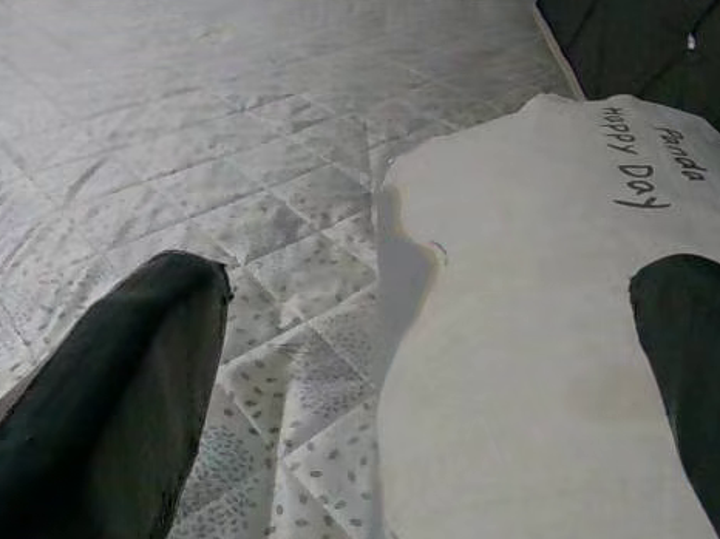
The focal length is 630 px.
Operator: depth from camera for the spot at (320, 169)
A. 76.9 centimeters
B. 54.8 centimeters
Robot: A
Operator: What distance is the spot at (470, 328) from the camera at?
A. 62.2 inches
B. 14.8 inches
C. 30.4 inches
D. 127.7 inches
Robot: B
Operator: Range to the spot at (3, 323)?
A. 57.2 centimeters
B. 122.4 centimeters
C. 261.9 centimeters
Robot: A
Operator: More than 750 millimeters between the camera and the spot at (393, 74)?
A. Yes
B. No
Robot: A
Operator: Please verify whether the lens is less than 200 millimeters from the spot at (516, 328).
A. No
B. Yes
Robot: A
